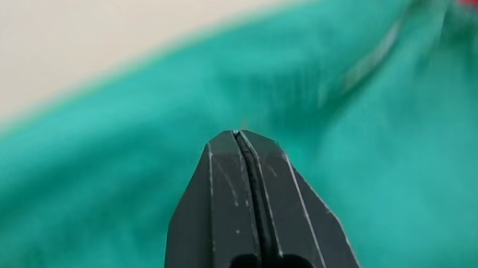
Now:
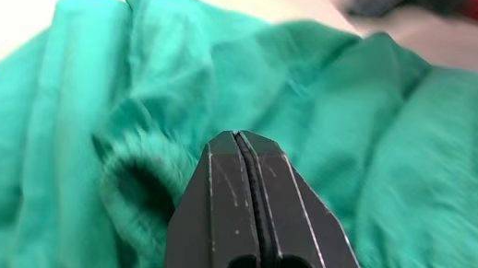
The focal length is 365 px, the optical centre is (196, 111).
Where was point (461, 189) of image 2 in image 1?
out of view
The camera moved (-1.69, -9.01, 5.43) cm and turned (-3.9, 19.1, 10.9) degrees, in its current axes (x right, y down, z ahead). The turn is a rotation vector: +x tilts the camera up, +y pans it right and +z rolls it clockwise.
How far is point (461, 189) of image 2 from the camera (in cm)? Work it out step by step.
Match in image 1: out of view, so can't triangulate
Depth ~ 10.8 cm
